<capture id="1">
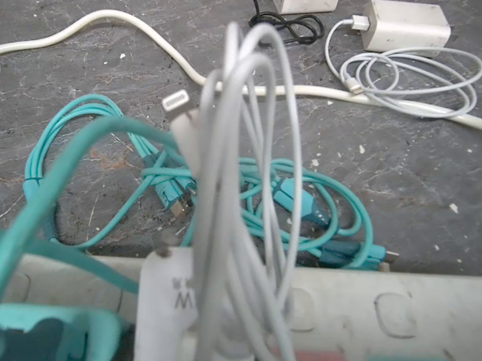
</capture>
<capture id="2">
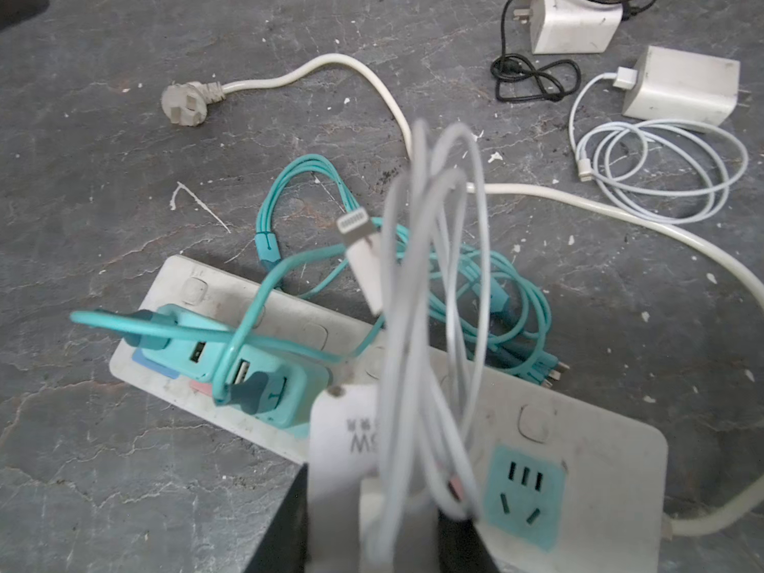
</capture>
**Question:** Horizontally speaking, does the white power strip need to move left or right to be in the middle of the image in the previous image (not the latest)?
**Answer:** Left.

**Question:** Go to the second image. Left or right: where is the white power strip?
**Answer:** Right.

